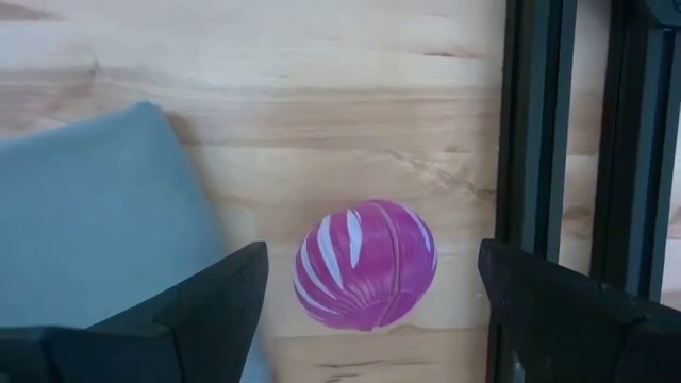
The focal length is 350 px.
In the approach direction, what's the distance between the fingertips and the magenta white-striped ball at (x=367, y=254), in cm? 0.6 centimeters
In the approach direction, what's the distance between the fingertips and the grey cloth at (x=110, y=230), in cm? 1.5 centimeters
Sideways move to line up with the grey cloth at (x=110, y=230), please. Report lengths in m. 0.094 meters left
